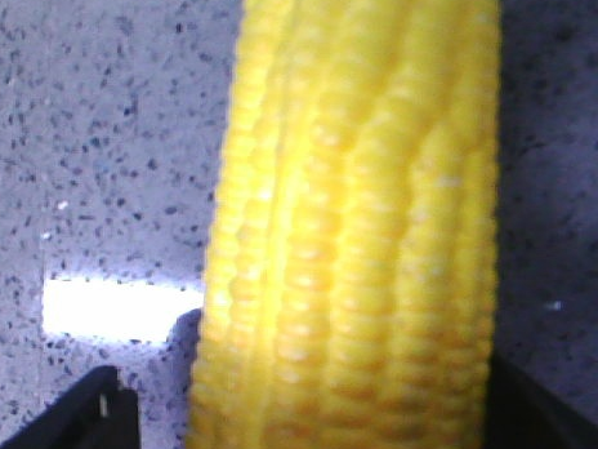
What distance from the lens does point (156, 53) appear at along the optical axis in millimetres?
140

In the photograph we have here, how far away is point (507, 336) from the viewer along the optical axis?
0.436 feet

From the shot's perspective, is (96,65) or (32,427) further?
(96,65)

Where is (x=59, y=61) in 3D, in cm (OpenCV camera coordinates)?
(-5.4, -3.7, 14.3)

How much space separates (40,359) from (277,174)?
0.285ft

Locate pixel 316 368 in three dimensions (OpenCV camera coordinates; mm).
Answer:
(3, 21, 92)

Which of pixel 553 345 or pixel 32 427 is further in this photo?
pixel 553 345

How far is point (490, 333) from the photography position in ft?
0.34

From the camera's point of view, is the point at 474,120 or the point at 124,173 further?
the point at 124,173

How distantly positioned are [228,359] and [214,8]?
0.257 ft

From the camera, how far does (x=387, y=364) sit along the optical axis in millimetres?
92

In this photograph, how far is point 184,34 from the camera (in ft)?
0.46

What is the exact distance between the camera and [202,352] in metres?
0.11

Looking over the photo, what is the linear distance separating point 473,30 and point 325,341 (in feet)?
0.17

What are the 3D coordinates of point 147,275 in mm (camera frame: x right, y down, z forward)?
(-34, 12, 143)

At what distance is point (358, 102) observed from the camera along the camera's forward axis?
9.1 cm

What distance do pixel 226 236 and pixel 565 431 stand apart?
0.06 metres

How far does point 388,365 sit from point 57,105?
0.10 metres

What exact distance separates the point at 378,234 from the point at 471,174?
18 millimetres

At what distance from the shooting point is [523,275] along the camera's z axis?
0.432 ft

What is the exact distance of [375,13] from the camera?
92 mm
